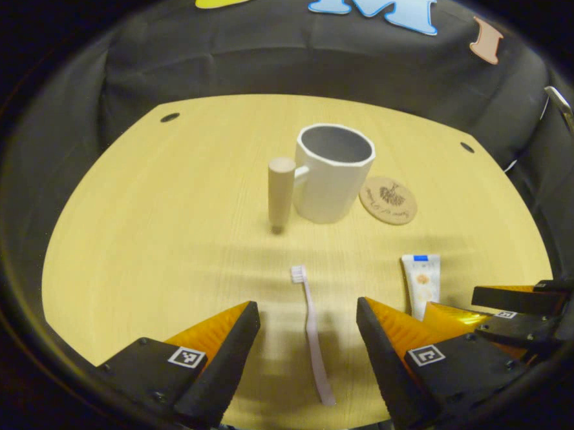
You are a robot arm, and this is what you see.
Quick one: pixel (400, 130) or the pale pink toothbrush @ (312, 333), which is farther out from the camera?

It would be pixel (400, 130).

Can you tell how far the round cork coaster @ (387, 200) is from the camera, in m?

Approximately 0.283 m.

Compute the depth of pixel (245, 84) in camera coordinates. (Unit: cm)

Roughly 55.2 cm from the viewpoint.

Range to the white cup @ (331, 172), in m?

Maybe 0.182 m.

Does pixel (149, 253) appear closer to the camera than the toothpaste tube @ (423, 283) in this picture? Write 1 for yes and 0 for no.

0

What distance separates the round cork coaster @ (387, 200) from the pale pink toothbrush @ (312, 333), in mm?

They're about 231 mm apart.

